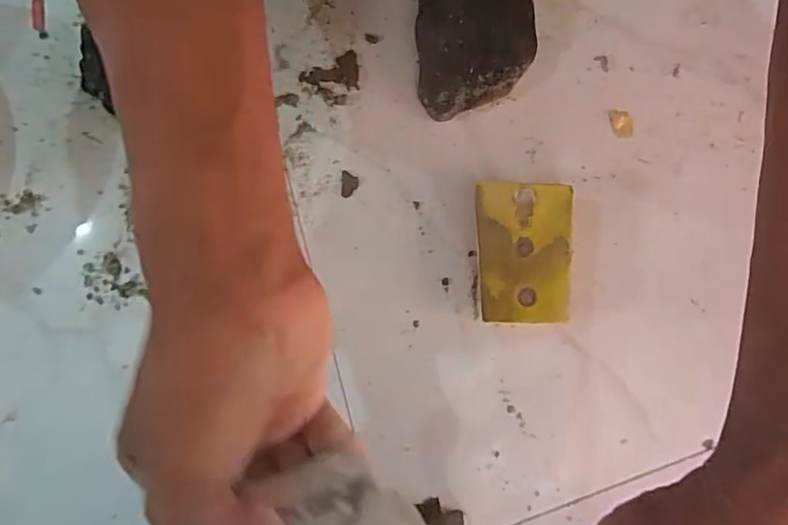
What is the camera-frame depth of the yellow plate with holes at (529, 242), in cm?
43.2
